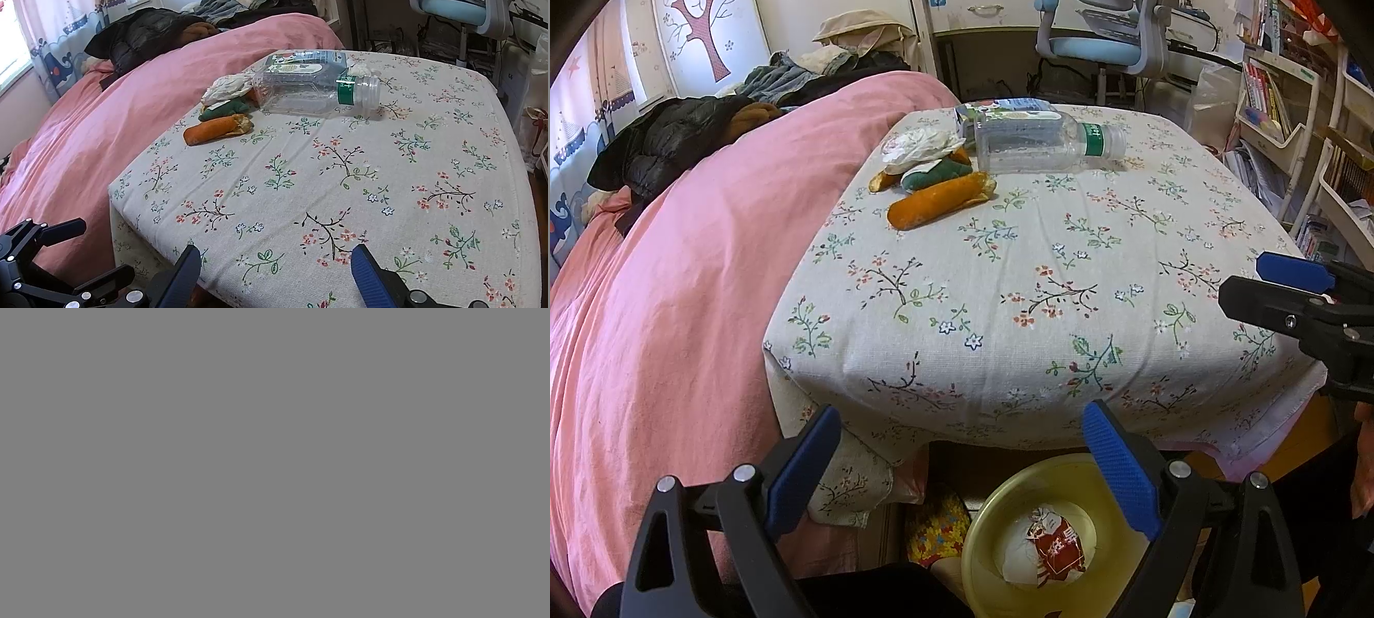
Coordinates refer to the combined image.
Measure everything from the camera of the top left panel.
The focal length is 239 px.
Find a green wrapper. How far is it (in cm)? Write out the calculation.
Pixel: (219, 110)
Edge pixels: (200, 113), (249, 104)
Size in pixels = sqrt((249 - 200)^2 + (113 - 104)^2) = 50 px
Real size ≈ 6.8 cm
Distance from the camera = focal length * real size / size in pixels = 239 * 6.8 / 50 = 32.5 cm
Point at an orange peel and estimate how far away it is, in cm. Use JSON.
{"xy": [214, 129], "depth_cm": 29.1}
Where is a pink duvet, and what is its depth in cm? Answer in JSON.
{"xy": [101, 120], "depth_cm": 38.2}
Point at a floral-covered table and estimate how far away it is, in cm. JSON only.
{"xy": [353, 186], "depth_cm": 19.9}
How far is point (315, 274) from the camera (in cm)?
15.1
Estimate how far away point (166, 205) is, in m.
0.23
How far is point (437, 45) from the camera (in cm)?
98.8
